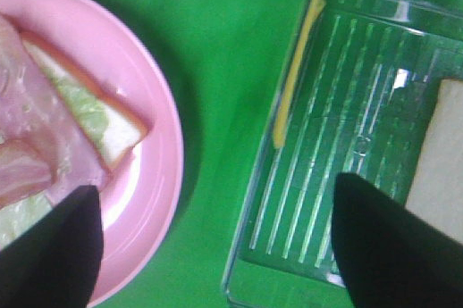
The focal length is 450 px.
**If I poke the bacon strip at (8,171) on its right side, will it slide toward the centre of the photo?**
no

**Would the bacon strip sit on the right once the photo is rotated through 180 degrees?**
yes

